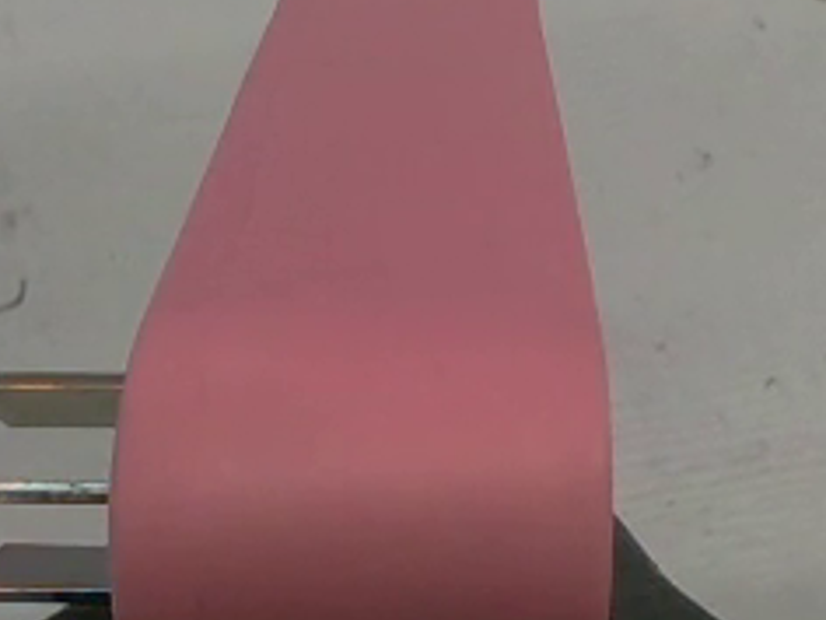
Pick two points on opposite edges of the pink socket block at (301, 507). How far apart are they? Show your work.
True size ≈ 3.0 cm
Endpoints: (113, 507), (610, 507)
Apparent size = 610 − 113 = 497 px
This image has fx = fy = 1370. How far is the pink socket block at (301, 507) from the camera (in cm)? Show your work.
Distance = focal length × true size ÷ apparent size = 1370 × 3.0 ÷ 497 = 8.3 cm
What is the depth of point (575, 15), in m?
0.403
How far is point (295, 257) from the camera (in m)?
0.095
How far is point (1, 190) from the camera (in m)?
0.365
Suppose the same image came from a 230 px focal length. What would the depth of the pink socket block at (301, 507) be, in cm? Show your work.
Distance = focal length × true size ÷ apparent size = 230 × 3.0 ÷ 497 = 1.4 cm
